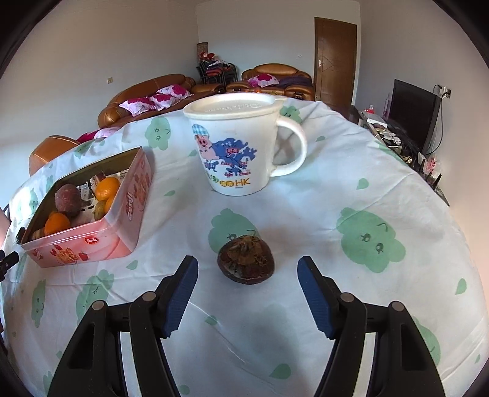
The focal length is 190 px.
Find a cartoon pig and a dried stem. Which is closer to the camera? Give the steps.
Cartoon pig: pixel (204, 145), depth ≈ 16.5 cm
Dried stem: pixel (246, 261), depth ≈ 12.6 cm
Compare the depths: 12.6 < 16.5
Closer to the camera: dried stem
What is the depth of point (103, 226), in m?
0.12
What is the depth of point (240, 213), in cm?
18.8
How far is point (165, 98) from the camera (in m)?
2.14
